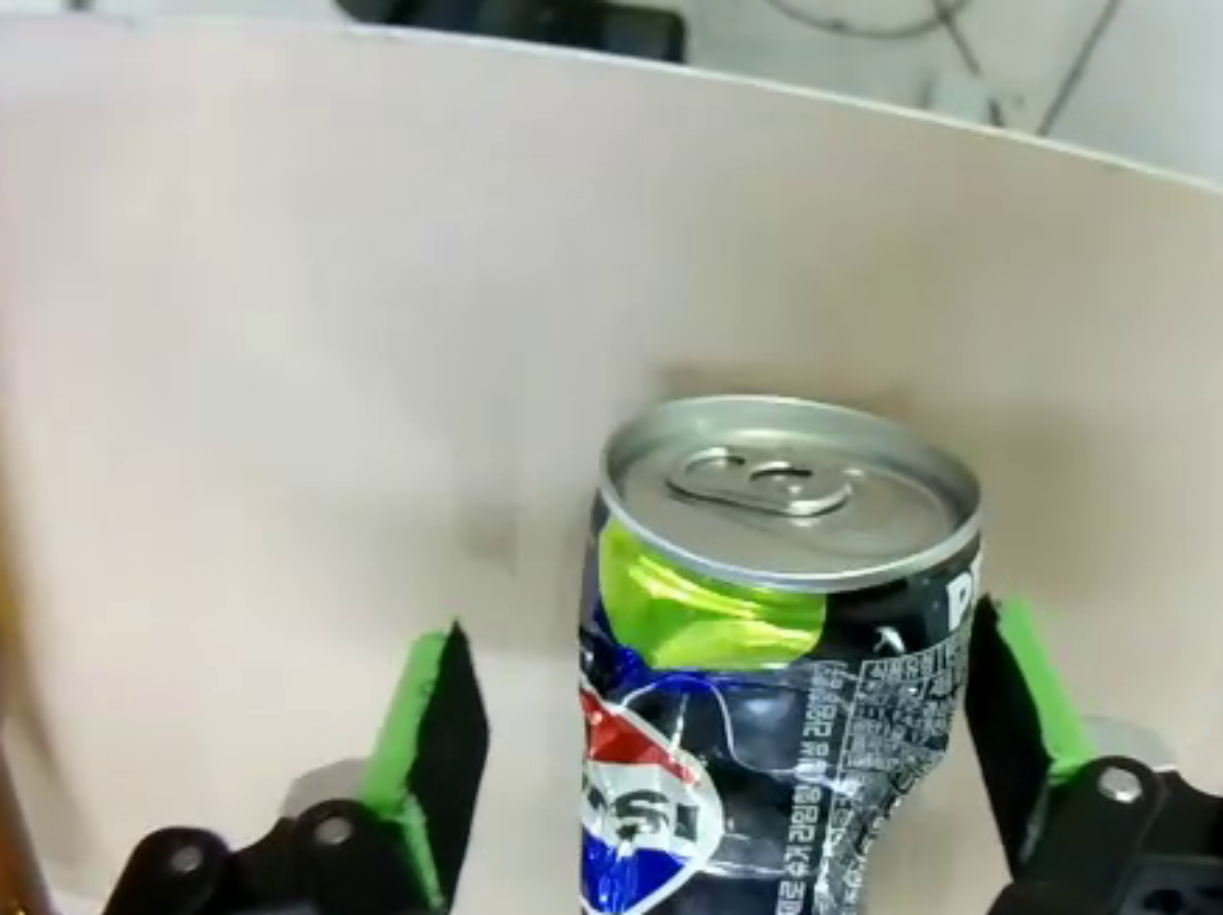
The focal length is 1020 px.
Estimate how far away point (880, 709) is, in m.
0.110
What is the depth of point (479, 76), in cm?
11.4
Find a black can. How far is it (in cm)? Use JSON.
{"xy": [773, 678], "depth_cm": 10.7}
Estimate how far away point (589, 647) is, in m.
0.116
